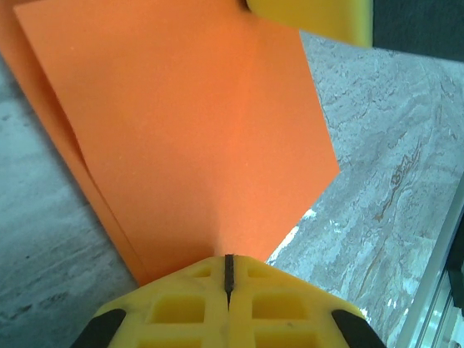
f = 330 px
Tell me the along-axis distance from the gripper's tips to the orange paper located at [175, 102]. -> 1.3 cm
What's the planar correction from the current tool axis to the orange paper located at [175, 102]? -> 1.4 cm to the left, then 4.7 cm up
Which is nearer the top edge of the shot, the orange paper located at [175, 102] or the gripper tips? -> the orange paper located at [175, 102]
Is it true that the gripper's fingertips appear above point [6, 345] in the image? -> yes
